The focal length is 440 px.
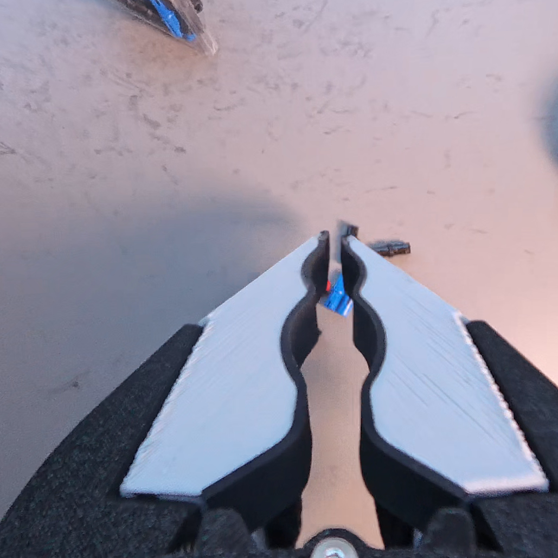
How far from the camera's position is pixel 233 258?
0.18 meters

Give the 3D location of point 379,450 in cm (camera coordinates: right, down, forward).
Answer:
(1.7, 2.8, 6.8)

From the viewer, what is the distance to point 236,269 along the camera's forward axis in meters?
0.18

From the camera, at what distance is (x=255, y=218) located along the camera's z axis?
7.02 inches

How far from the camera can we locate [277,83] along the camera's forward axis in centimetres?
18.2

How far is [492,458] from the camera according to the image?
6.3 cm

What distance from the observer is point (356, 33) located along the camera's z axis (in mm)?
181

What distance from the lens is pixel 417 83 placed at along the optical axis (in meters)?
0.18

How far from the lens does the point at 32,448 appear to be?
178 mm

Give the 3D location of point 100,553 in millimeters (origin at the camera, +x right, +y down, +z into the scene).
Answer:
(-22, 35, 60)

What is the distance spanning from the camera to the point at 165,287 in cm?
17.9

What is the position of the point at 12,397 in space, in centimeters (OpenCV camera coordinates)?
(-9.8, 4.5, 18.0)
